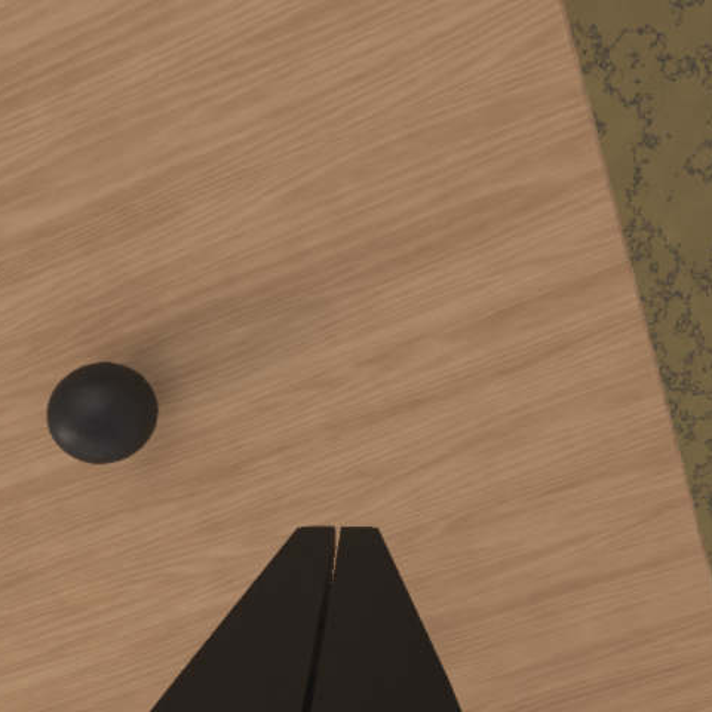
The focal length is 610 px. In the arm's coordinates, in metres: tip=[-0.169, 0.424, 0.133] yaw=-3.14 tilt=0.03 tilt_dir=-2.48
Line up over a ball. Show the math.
Ball: pixel (103, 413)
Where the gripper would land: (360, 314)
Gap right in the picture ≈ -0.093 m
Gap up in the picture ≈ -0.027 m
Picture right, in the arm's axes = (cos(yaw), sin(yaw)) = (cos(-3.14), sin(-3.14)) = (-1.000, -0.002)
Picture up, in the arm's axes = (-sin(yaw), cos(yaw)) = (0.002, -1.000)
Move = gap right × picture right + gap up × picture up = -0.093 × (-1.000, -0.002) + (-0.027) × (0.002, -1.000) = (0.093, 0.027) m
Goal = tip + move = (-0.169, 0.424) + (0.093, 0.027) = (-0.076, 0.451) m
Distance to move = √(0.093² + 0.027²) = 0.097 m
Lined up to begin with (within 0.02 m)? 0.097 ≥ 0.02, so no
